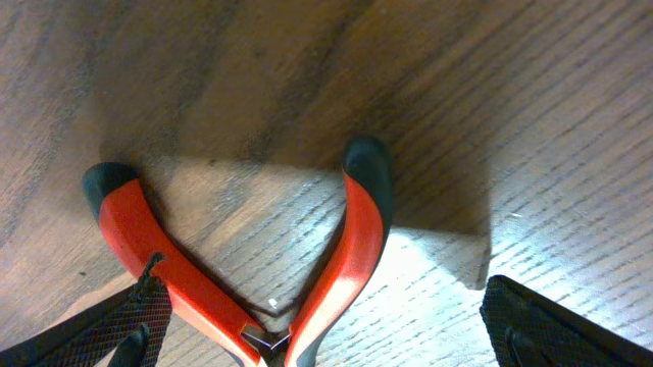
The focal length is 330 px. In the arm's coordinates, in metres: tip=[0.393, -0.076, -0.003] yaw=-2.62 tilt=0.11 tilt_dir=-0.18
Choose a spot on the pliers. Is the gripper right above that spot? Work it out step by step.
Pliers: pixel (137, 239)
Where the gripper would land: (322, 303)
Error right in the picture: about -0.054 m
Error up in the picture: about 0.016 m
Picture right, in the arm's axes = (cos(yaw), sin(yaw)) = (cos(-2.62), sin(-2.62)) = (-0.867, -0.498)
Picture up, in the arm's axes = (-sin(yaw), cos(yaw)) = (0.498, -0.867)
Move = error right * picture right + error up * picture up = -0.054 * (-0.867, -0.498) + 0.016 * (0.498, -0.867) = (0.055, 0.013) m
Goal = tip + move = (0.393, -0.076) + (0.055, 0.013) = (0.448, -0.063) m
Distance to move = sqrt(0.055^2 + 0.013^2) = 0.057 m
Lined up (within 0.02 m)? 0.057 >= 0.02, so no
